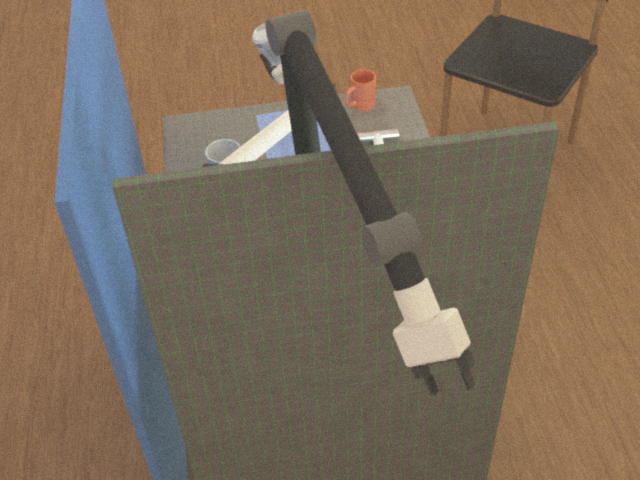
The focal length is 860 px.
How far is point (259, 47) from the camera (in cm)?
214.0
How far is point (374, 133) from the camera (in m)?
2.211
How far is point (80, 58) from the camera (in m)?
1.620
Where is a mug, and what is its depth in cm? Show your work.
Location: (362, 90)
Opposite edges: (360, 70), (360, 110)
Apparent span = 110 - 70 = 40 px
True span ≈ 10.7 cm
Depth = focal length · true span / apparent span = 860 · 10.7 / 40 = 230.1 cm
